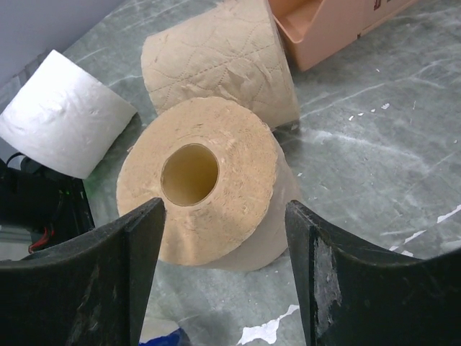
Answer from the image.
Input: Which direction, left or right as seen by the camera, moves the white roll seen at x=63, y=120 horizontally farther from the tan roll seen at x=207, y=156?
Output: Left.
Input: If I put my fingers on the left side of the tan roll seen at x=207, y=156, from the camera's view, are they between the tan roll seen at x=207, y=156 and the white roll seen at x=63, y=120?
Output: Yes.
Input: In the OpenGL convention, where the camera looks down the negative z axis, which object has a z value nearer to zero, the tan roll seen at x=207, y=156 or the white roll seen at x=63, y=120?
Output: The tan roll.
